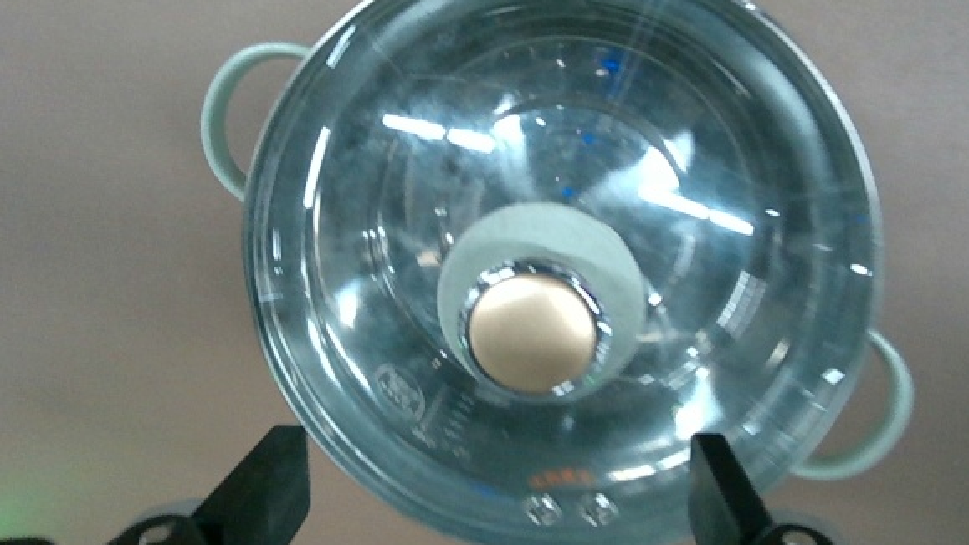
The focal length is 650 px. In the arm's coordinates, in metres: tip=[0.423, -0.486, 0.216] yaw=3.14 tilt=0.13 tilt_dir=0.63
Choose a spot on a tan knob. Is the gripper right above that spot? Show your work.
Tan knob: pixel (533, 338)
Spot straight below the gripper: (561, 266)
Error right in the picture ≈ 0.006 m, after correcting for the viewing angle (in raw pixels, the point is left of the landing spot)
Error up in the picture ≈ 0.025 m, after correcting for the viewing angle (in raw pixels, the point is below the landing spot)
Picture right, in the arm's axes = (cos(yaw), sin(yaw)) = (cos(3.14), sin(3.14)) = (-1.000, 0.002)
Picture up, in the arm's axes = (-sin(yaw), cos(yaw)) = (-0.002, -1.000)
Move = error right × picture right + error up × picture up = 0.006 × (-1.000, 0.002) + 0.025 × (-0.002, -1.000) = (-0.006, -0.025) m
New position = tip + move = (0.423, -0.486) + (-0.006, -0.025) = (0.417, -0.511) m
Distance to move = √((-0.006)² + (-0.025)²) = 0.026 m
Lined up (within 0.02 m)? 0.026 ≥ 0.02, so no
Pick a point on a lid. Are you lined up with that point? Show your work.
Lid: pixel (563, 209)
Spot straight below the gripper: (561, 266)
Error right in the picture ≈ 0.014 m
Error up in the picture ≈ 0.058 m
Picture right, in the arm's axes = (cos(yaw), sin(yaw)) = (cos(3.14), sin(3.14)) = (-1.000, 0.002)
Picture up, in the arm's axes = (-sin(yaw), cos(yaw)) = (-0.002, -1.000)
Move = error right × picture right + error up × picture up = 0.014 × (-1.000, 0.002) + 0.058 × (-0.002, -1.000) = (-0.014, -0.058) m
New position = tip + move = (0.423, -0.486) + (-0.014, -0.058) = (0.409, -0.544) m
Distance to move = √((-0.014)² + (-0.058)²) = 0.060 m
Lined up (within 0.02 m)? 0.060 ≥ 0.02, so no
